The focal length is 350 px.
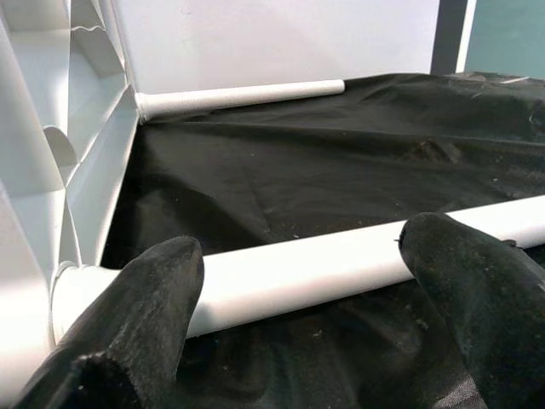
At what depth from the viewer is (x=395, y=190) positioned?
30.9 centimetres

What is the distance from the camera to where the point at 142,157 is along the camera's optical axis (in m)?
0.435

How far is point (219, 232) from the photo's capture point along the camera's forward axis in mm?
256

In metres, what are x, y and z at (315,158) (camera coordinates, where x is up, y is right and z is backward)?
(0.050, 0.044, -0.392)

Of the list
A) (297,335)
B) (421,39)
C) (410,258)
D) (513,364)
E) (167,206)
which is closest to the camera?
(513,364)

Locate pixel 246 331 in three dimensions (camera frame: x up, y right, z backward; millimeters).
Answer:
(-65, -15, -175)

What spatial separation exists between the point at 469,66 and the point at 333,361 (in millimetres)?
1049

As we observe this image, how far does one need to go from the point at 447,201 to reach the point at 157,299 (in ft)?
0.902

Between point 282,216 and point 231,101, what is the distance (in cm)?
42.9

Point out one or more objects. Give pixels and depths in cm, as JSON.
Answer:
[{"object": "leg", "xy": [298, 264], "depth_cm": 17.7}]

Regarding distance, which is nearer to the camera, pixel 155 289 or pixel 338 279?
pixel 155 289

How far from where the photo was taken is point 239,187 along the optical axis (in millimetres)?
334

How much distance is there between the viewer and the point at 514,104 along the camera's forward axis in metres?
0.461

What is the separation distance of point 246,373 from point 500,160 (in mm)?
319

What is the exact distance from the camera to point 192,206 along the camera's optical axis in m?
0.297

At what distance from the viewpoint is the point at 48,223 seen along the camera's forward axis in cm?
14.7

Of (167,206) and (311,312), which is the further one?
(167,206)

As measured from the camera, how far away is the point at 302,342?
6.57 inches
